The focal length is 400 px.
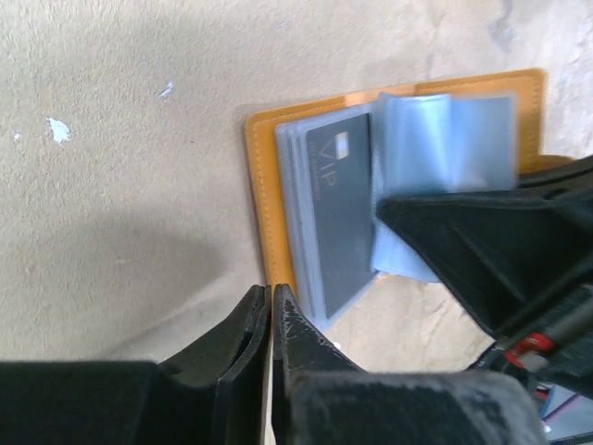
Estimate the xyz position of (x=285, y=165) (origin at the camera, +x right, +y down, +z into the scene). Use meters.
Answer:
(-0.004, -0.023, 0.161)

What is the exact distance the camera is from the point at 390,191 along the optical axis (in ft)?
0.63

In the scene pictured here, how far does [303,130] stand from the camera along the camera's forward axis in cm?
15.7

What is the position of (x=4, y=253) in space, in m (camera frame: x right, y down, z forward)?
(-0.086, 0.009, 0.115)

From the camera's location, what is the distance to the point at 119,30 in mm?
124

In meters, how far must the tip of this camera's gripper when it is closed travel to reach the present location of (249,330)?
0.05

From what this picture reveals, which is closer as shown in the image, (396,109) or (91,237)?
(91,237)

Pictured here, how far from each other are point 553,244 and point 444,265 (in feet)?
0.15

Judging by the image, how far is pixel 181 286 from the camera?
15.2 cm

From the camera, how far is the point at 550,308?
0.480 ft

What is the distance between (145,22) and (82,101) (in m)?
0.03

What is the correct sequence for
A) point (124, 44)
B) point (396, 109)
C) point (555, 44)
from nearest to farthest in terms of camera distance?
point (124, 44) < point (396, 109) < point (555, 44)

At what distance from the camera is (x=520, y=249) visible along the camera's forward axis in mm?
159

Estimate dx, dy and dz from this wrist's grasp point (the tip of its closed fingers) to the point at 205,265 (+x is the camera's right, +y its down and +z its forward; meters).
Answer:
(-0.027, -0.009, 0.009)

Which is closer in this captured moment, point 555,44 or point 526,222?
point 526,222

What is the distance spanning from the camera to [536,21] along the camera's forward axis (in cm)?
28.6

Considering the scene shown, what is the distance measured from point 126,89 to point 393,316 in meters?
0.19

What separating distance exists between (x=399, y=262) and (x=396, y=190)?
3.9cm

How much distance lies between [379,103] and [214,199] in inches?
3.46

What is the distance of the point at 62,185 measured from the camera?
4.80 inches

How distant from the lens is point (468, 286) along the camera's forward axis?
177 millimetres

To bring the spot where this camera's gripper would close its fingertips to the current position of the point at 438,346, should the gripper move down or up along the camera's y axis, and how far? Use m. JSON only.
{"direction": "down", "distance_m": 0.063}

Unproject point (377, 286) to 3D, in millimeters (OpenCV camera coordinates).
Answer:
(46, 36, 228)

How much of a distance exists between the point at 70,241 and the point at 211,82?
0.240 ft

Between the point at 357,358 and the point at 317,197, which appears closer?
the point at 317,197

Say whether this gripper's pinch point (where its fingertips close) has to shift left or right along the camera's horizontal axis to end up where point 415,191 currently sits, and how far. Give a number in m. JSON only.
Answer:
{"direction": "right", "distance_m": 0.065}

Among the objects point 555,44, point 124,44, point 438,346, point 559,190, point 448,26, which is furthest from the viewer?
point 555,44
